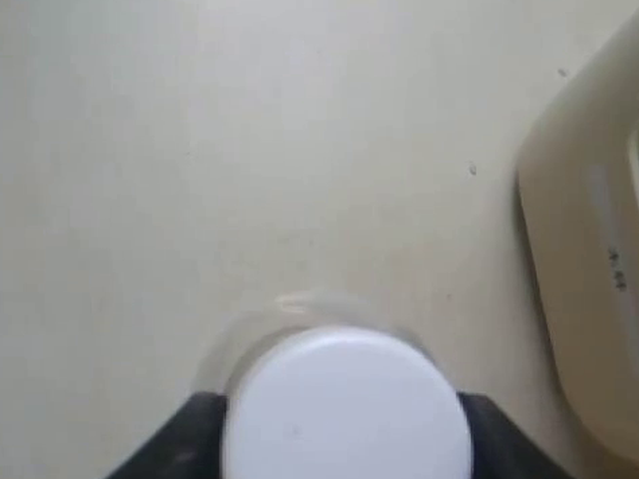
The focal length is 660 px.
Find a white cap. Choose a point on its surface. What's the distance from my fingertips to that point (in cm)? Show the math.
Where the fingertips would meet: pixel (342, 439), depth ~ 12.0 cm
White cap: pixel (347, 474), depth ~ 9.0 cm
Ahead = object depth - fingertip depth = 9.0 - 12.0 = -3.0 cm
Right of the fingertips ~ 0.1 cm
Down from the fingertips ~ -0.3 cm
Total distance = sqrt(ahead**2 + right**2 + down**2) = sqrt((-3.0)**2 + 0.1**2 + (-0.3)**2) = 3.0 cm
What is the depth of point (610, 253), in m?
0.194
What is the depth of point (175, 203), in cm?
24.7
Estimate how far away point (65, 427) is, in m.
0.232
